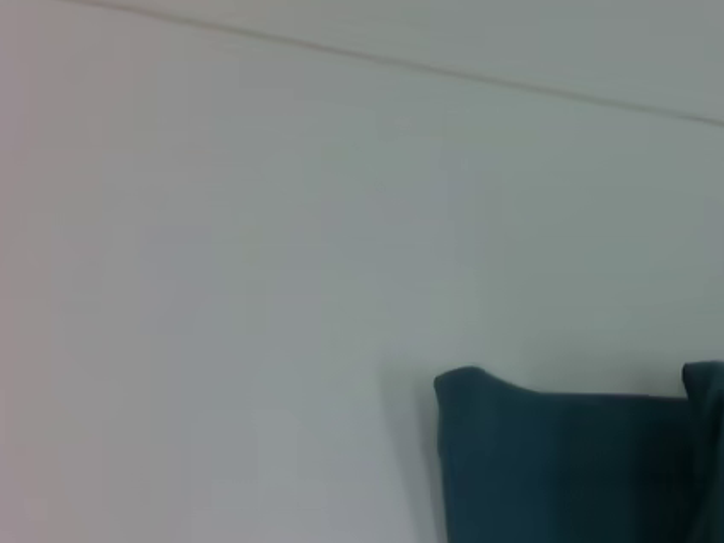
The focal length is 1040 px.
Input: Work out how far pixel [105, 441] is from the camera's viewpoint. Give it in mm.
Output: Maybe 227 mm.
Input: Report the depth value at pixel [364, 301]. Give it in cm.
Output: I'd say 26.9 cm.
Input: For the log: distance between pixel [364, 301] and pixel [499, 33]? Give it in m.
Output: About 0.134 m apart.
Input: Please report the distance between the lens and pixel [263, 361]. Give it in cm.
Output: Looks like 25.0 cm.
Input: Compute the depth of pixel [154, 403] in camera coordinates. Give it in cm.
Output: Looks like 23.5 cm.
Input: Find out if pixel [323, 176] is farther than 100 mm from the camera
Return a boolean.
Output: True
